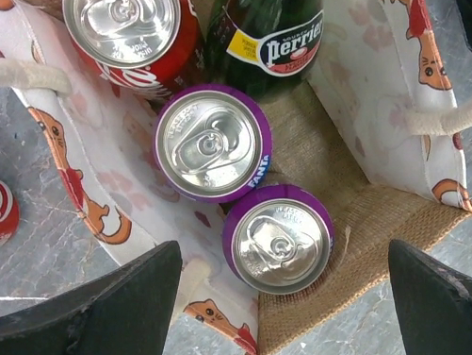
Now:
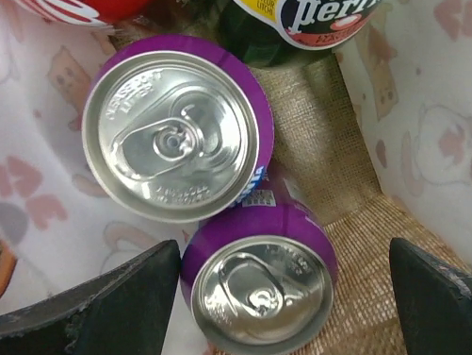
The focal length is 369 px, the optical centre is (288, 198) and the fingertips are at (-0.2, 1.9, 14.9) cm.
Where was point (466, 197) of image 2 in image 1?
[412, 147]
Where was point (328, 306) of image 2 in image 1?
[328, 245]
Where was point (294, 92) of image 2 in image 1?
[287, 120]
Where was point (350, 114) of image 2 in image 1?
[333, 130]
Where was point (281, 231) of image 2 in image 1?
[284, 196]
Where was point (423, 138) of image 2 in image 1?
[380, 121]
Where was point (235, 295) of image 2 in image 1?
[261, 246]
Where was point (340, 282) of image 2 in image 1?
[342, 240]
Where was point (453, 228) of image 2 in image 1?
[410, 172]
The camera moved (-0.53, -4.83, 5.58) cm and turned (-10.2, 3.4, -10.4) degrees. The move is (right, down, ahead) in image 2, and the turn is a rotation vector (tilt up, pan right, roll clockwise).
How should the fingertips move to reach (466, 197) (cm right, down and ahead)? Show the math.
Match in image 1: (412, 147)
Lens distortion: small
With the camera's turn undone = (412, 147) rotated by (10.2, -3.4, 10.4) degrees = (405, 102)
Shift in y = 102 - 197 = -95 px
Pixels from centre = 102 - 198 = -96 px
Depth = (focal length * move down - pixels from centre * move ahead) / shift = (369 * (-4.83) - (-96) * 5.58) / (-95) = (-1782.27 - (-535.68)) / (-95) = -1246.59 / (-95) = 13.1 cm
Right of the camera = (x - centre x) * depth / focal length = (466 - 288) * 13.1 / 369 = 6.3 cm
Down from the camera = (y - centre y) * depth / focal length = (197 - 198) * 13.1 / 369 = 0.0 cm
Offset = (right, down, depth) - fingertips = (6.3, 0.0, 13.1) - (-0.2, 1.9, 14.9) = (6.5, -1.9, -1.8) cm
Is that point where the fingertips would close? no
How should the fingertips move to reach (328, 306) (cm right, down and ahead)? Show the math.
Match in image 1: (328, 245)
Lens distortion: small
With the camera's turn undone = (328, 245) rotated by (10.2, -3.4, 10.4) degrees = (303, 184)
Shift in y = 184 - 306 = -122 px
Pixels from centre = 184 - 198 = -14 px
Depth = (focal length * move down - pixels from centre * move ahead) / shift = (369 * (-4.83) - (-14) * 5.58) / (-122) = (-1782.27 - (-78.12)) / (-122) = -1704.15 / (-122) = 14.0 cm
Right of the camera = (x - centre x) * depth / focal length = (328 - 288) * 14.0 / 369 = 1.5 cm
Down from the camera = (y - centre y) * depth / focal length = (306 - 198) * 14.0 / 369 = 4.1 cm
Offset = (right, down, depth) - fingertips = (1.5, 4.1, 14.0) - (-0.2, 1.9, 14.9) = (1.7, 2.2, -0.9) cm
Is that point where the fingertips would close? yes
